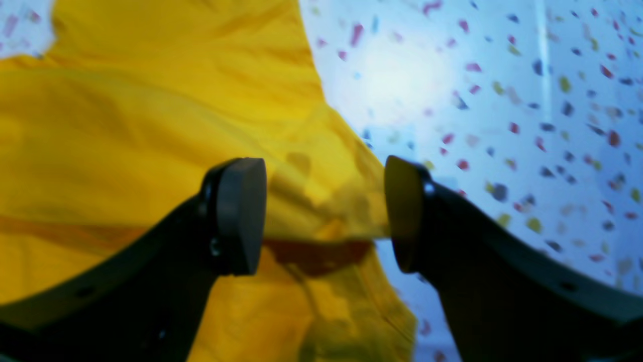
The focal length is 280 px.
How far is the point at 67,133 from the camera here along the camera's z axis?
7.77 inches

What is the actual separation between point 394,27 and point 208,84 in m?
0.161

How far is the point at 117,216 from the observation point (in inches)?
7.68

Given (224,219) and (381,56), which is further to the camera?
(381,56)

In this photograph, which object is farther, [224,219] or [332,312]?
[332,312]

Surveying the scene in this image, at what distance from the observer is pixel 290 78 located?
0.745ft

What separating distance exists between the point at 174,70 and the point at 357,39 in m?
0.153

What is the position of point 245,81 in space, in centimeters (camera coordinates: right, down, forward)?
(-6.2, -8.1, 22.5)

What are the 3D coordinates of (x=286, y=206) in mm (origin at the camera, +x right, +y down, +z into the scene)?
(-25, 18, 200)

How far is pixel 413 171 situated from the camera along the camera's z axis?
88 millimetres

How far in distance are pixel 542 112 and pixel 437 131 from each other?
0.295 ft

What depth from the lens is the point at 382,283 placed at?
8.38 inches

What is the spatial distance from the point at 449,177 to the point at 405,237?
0.151 metres

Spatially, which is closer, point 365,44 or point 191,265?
point 191,265

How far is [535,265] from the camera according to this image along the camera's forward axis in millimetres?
56

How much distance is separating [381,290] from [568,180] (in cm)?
17.9

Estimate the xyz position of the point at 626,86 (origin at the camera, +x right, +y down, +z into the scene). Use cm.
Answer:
(25.7, -8.0, 22.7)

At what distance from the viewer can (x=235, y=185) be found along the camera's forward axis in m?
0.083

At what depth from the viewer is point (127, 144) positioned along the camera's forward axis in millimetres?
198

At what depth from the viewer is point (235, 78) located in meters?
0.225

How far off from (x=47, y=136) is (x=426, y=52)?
0.979 feet
